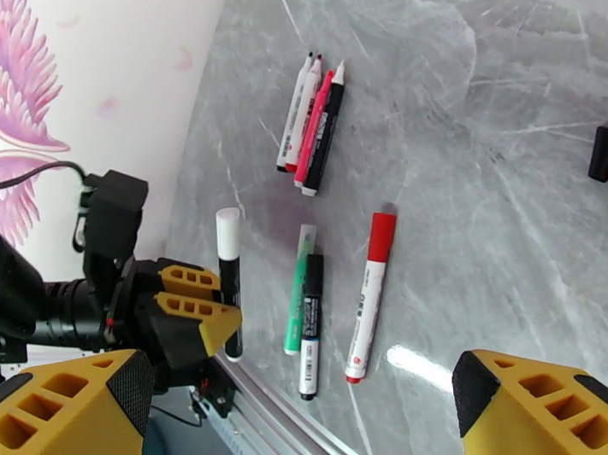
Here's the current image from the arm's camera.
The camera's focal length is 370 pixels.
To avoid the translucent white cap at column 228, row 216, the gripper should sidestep right.
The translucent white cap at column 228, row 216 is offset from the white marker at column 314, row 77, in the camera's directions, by 0.059 meters left, 0.138 meters down and 0.140 meters back.
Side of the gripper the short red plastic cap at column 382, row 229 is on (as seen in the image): right
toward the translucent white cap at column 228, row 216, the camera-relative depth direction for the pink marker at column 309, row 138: closer
